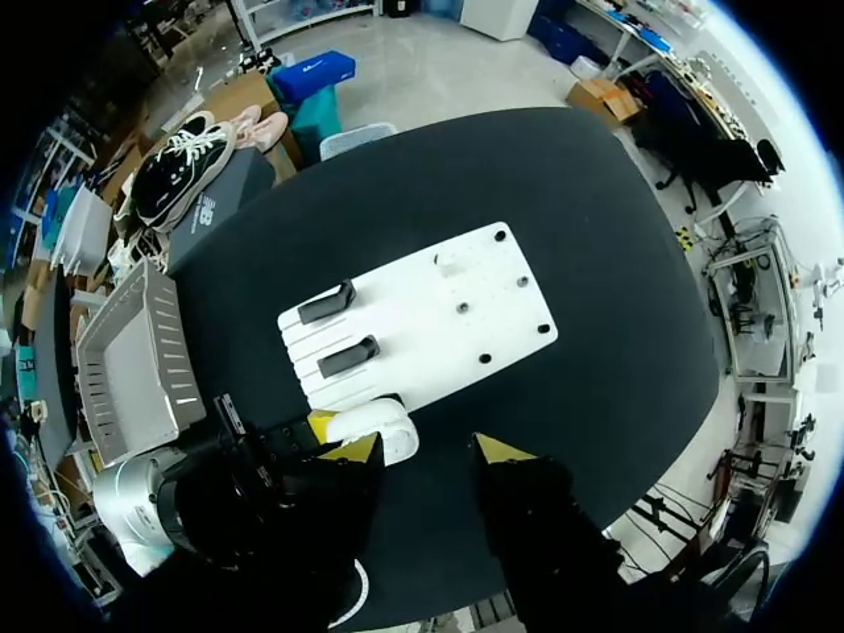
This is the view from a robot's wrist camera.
Q1. Does a 390 millimeters opening suffice to grasp the white board at x=462, y=300 across its width?
A1. yes

Q2. Estimate the camera's range to the white board at x=462, y=300. Roughly is fine.
A2. 307 millimeters or so.

